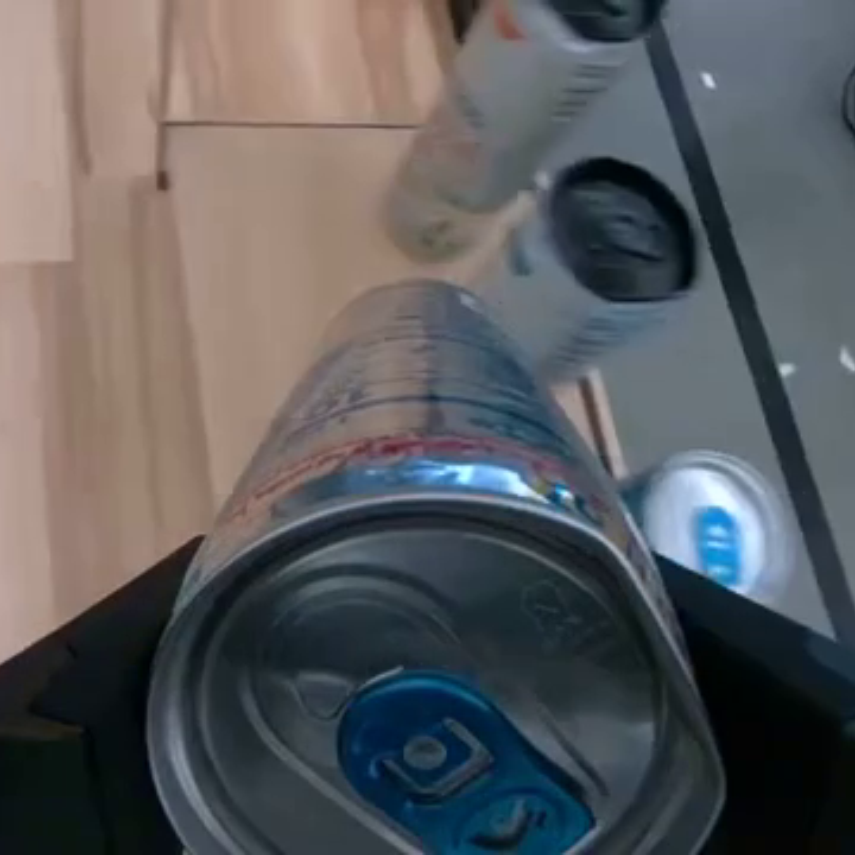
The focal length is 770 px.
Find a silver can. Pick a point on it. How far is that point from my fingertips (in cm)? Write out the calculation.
Where the fingertips would meet: pixel (416, 564), depth: about 10.9 cm
Silver can: pixel (587, 281), depth: about 23.3 cm
Ahead = object depth - fingertip depth = 23.3 - 10.9 = 12.4 cm
Right of the fingertips: about 6.4 cm
Down from the fingertips: about -6.5 cm
Straight-line distance = sqrt(ahead^2 + right^2 + down^2) = sqrt(12.4^2 + 6.4^2 + (-6.5)^2) = 15.4 cm
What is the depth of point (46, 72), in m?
0.43
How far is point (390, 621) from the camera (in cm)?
7.1
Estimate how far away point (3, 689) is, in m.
0.06
